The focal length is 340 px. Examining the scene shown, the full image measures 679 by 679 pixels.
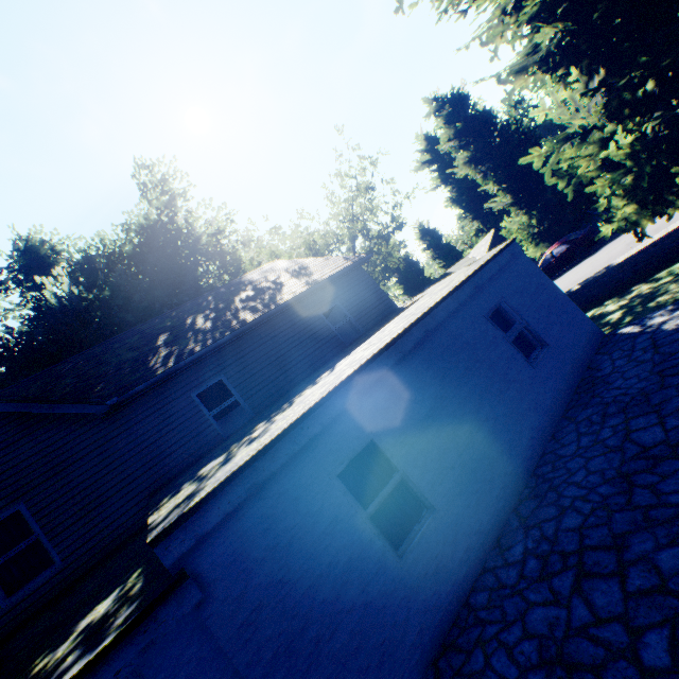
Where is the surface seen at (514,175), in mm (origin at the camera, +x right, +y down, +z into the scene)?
(12080, -11346, 23500)

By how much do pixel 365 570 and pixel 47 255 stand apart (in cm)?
2880

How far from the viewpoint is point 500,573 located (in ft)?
15.5

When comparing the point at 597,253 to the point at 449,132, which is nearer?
the point at 597,253

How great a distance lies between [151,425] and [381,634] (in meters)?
7.23

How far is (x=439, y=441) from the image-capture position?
5.77 meters

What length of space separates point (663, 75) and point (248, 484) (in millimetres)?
10721

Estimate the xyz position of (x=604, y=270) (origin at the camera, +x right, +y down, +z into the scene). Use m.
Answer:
(8.62, -2.26, 11.05)

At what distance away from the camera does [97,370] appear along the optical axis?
11023 millimetres

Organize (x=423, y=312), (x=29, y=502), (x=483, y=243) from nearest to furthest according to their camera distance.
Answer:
1. (x=423, y=312)
2. (x=29, y=502)
3. (x=483, y=243)

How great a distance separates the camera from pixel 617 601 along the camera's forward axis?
3.34 meters

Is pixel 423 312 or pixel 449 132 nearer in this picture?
pixel 423 312

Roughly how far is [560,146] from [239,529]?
10.5 m

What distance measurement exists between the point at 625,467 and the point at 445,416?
2.50m

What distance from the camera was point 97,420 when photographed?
846 cm

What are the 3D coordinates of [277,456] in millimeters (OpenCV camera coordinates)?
(-861, 1627, 4711)

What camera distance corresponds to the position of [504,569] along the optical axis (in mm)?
4727

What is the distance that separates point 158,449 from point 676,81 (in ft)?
46.5

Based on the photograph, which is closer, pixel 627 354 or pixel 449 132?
pixel 627 354

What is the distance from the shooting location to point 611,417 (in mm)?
5809

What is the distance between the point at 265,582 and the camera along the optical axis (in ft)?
13.4

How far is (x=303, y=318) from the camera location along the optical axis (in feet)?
39.0

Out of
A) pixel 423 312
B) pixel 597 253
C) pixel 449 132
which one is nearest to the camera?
pixel 423 312
